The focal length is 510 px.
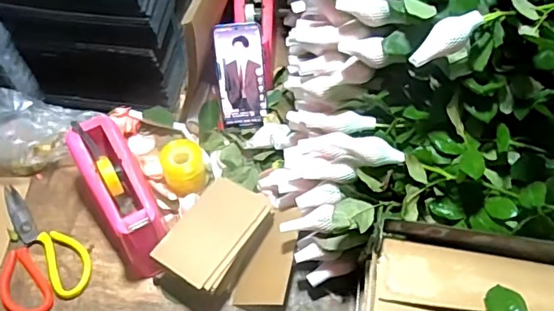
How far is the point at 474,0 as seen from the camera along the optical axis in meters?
0.535

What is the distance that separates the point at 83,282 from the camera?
2.149ft

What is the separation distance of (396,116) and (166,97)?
1.211ft

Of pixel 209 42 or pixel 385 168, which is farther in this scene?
pixel 209 42

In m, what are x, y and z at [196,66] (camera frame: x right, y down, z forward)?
(-0.116, -0.129, 0.730)

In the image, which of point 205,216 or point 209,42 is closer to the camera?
point 205,216

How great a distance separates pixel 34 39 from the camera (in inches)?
29.33

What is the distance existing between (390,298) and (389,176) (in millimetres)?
147

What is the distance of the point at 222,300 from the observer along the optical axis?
2.108 ft

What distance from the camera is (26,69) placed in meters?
0.774

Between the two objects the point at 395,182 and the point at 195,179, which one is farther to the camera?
the point at 195,179

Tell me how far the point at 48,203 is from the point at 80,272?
0.400 ft

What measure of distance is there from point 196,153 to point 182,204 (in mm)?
76

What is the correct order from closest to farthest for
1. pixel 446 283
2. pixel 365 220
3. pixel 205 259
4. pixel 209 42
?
pixel 365 220
pixel 205 259
pixel 446 283
pixel 209 42

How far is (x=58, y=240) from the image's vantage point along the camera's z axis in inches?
26.93

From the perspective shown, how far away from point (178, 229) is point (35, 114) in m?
0.287

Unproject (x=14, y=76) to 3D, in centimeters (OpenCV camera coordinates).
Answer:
(-38.8, -11.6, 74.9)

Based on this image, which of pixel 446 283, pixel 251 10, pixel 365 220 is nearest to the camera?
pixel 365 220

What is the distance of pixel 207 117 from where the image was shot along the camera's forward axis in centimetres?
81.2

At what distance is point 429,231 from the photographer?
52.3 centimetres

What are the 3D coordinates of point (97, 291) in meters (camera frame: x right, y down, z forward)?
(-0.231, 0.174, 0.651)

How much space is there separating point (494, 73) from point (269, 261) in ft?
1.154

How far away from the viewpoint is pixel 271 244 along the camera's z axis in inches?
26.14
